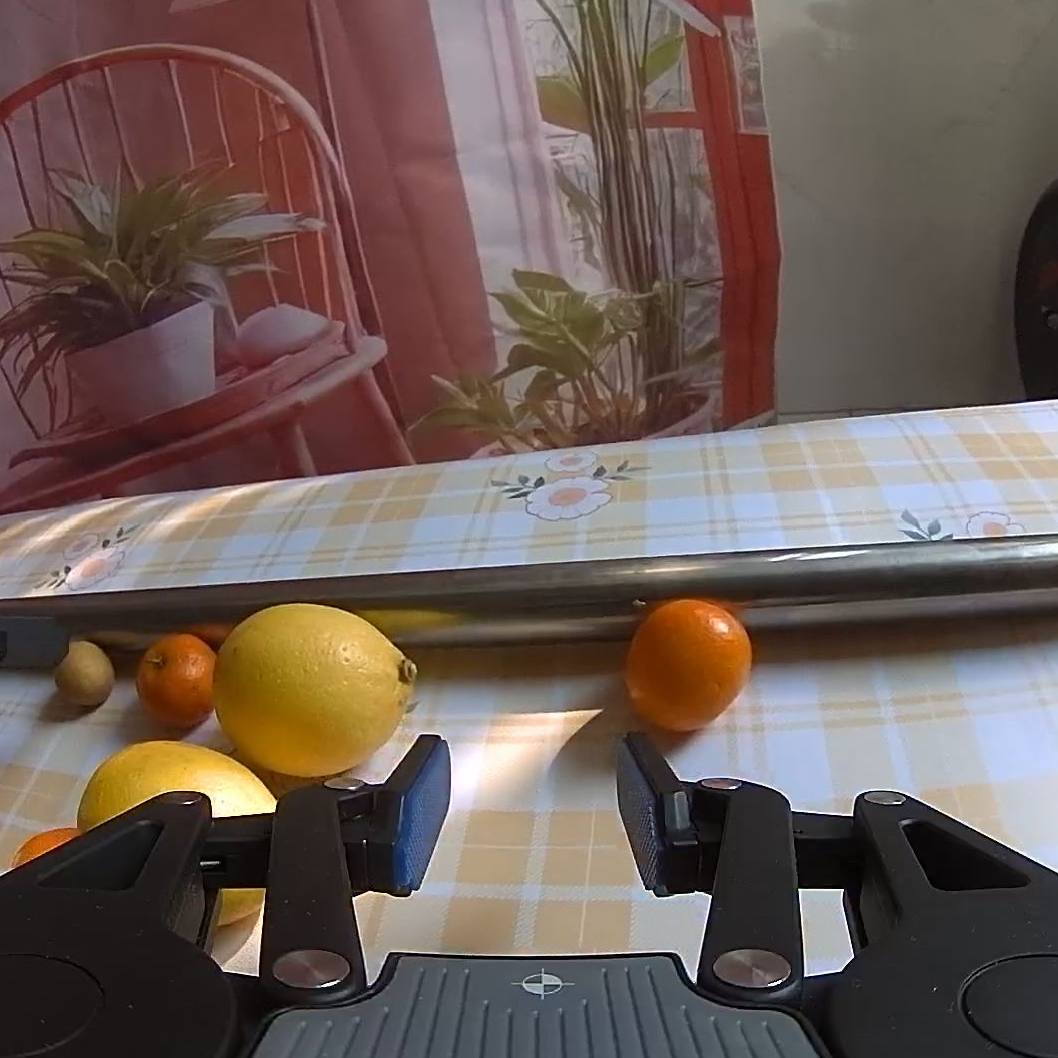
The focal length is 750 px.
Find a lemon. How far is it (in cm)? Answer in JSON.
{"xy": [308, 690], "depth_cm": 20.3}
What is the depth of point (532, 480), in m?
0.356
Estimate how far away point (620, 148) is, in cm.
66.7
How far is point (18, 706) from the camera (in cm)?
28.0
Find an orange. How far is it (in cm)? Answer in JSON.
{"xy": [687, 663], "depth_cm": 20.5}
